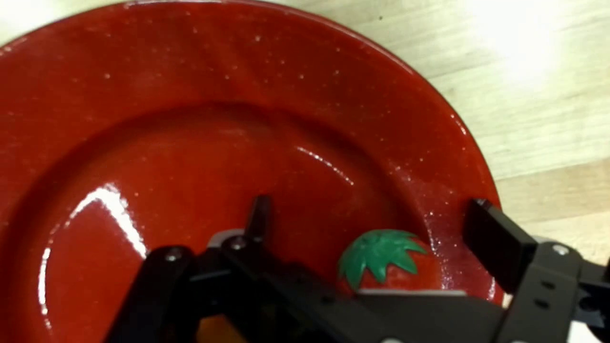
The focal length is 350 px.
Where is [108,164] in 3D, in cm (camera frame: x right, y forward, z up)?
(-8.5, 15.0, 0.4)

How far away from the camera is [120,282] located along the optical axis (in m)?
0.167

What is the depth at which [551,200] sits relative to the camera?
0.509 ft

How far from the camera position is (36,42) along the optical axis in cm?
12.0

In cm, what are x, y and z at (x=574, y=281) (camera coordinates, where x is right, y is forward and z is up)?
(7.2, 9.4, -2.9)

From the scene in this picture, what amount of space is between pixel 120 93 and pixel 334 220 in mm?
104

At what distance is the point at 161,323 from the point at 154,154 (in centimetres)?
8.9

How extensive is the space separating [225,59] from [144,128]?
46 mm

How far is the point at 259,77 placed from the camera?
0.449 ft

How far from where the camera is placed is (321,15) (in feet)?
0.457

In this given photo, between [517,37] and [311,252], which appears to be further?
[311,252]

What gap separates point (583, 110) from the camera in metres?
0.141

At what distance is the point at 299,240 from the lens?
0.541 feet

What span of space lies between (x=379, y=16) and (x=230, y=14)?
0.188ft

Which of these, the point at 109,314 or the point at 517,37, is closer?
the point at 517,37

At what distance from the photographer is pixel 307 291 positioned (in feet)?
0.281

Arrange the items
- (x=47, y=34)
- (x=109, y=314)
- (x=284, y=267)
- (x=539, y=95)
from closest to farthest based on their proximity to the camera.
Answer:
(x=284, y=267)
(x=47, y=34)
(x=539, y=95)
(x=109, y=314)

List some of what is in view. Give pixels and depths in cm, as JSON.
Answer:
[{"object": "red plate", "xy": [238, 61], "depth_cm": 13.3}]
